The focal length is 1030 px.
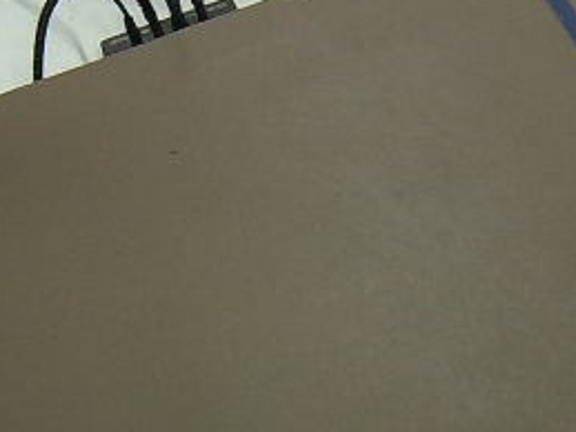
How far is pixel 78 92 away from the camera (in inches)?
22.10

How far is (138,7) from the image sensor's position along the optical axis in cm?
74.2

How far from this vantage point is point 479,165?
491mm

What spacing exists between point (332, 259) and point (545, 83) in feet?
0.471

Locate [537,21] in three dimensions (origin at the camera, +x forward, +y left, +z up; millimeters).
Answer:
(540, -129, 100)

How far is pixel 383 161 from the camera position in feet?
1.647

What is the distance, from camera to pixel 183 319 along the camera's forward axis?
0.467 metres

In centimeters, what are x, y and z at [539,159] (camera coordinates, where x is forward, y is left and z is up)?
(48.8, -11.9, 2.7)

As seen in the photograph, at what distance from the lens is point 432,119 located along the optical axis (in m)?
0.513

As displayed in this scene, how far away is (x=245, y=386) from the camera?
44.1 centimetres

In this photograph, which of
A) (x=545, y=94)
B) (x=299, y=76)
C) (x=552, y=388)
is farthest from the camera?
(x=299, y=76)

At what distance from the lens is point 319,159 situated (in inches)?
20.05

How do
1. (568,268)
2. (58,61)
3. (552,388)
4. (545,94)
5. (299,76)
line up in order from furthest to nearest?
1. (58,61)
2. (299,76)
3. (545,94)
4. (568,268)
5. (552,388)

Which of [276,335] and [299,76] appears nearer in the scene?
[276,335]

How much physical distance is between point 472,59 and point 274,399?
0.689 feet

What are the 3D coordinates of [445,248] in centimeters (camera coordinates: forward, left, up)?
(46.7, -7.2, -1.5)

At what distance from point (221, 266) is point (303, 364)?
0.067 m

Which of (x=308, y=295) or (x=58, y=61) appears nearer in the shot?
(x=308, y=295)

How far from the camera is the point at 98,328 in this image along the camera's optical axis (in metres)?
0.472

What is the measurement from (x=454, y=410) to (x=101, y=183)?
0.703ft

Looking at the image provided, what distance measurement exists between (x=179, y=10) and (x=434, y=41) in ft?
0.617

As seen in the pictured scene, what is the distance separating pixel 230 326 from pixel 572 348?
0.151 metres

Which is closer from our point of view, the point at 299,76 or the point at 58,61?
the point at 299,76
